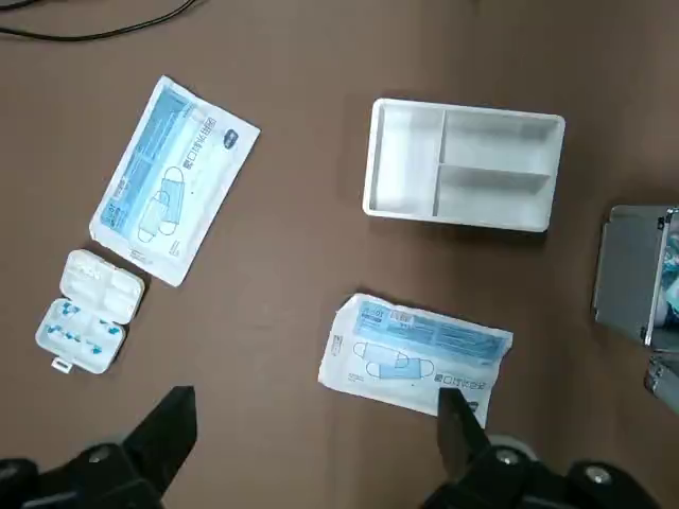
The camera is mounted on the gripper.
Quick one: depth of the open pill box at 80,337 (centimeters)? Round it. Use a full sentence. Along the camera's viewing axis, the open pill box at 80,337 is 59 cm out.
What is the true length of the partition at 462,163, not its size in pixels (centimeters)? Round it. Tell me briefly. Physically, the partition at 462,163 is about 24 cm in length.
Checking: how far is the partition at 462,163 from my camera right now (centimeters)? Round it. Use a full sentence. The partition at 462,163 has a depth from the camera of 54 cm.
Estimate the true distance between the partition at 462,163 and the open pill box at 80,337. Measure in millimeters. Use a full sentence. The 3D distance between the partition at 462,163 and the open pill box at 80,337 comes to 590 mm.
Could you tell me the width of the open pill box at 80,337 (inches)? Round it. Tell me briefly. The open pill box at 80,337 measures 4 in across.
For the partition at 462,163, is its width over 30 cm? no
